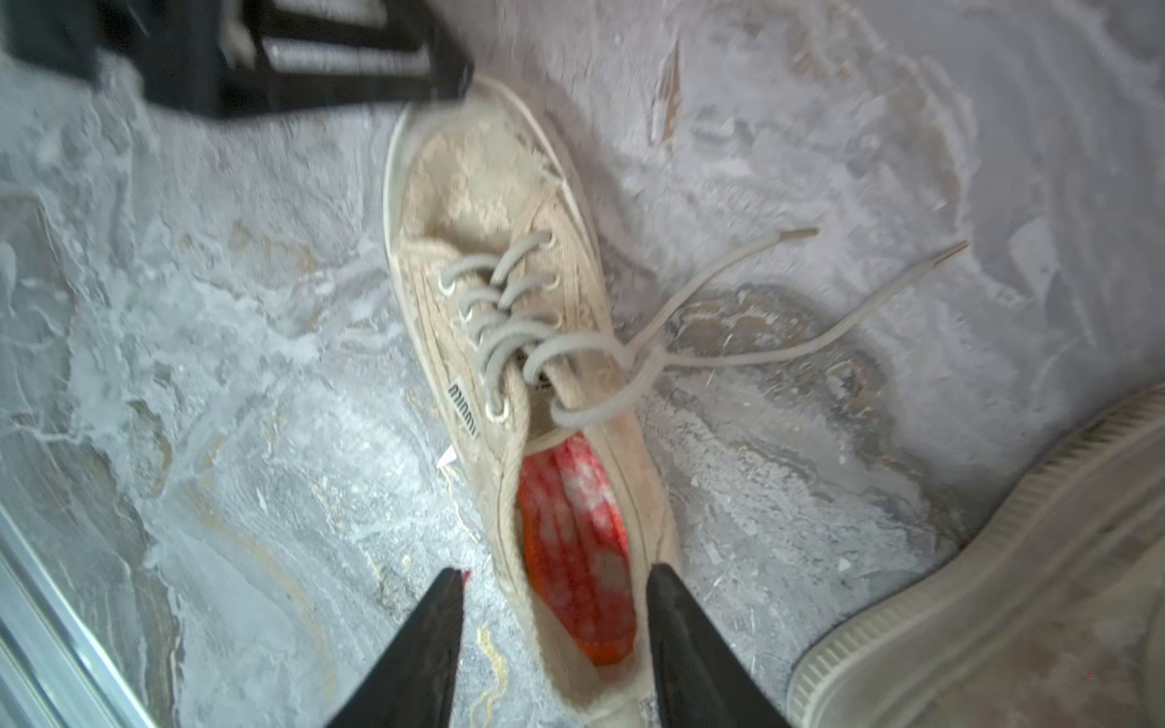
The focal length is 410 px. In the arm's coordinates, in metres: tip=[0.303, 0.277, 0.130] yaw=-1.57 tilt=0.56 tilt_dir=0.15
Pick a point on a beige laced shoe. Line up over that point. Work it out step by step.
Beige laced shoe: at (1025, 638)
Where the gripper would land: (581, 486)
Error right in the picture: about 0.160 m
Error up in the picture: about -0.036 m
Picture right, in the arm's axes = (cos(yaw), sin(yaw)) = (cos(-1.57), sin(-1.57)) = (0.001, -1.000)
Picture up, in the arm's axes = (-sin(yaw), cos(yaw)) = (1.000, 0.001)
Move = error right * picture right + error up * picture up = 0.160 * (0.001, -1.000) + (-0.036) * (1.000, 0.001) = (-0.036, -0.160) m
Target = tip + move = (0.303, 0.277) + (-0.036, -0.160) = (0.267, 0.117) m
Distance to move = sqrt((-0.036)^2 + (-0.160)^2) = 0.164 m
Lined up before the move (within 0.02 m)? 0.164 >= 0.02, so no
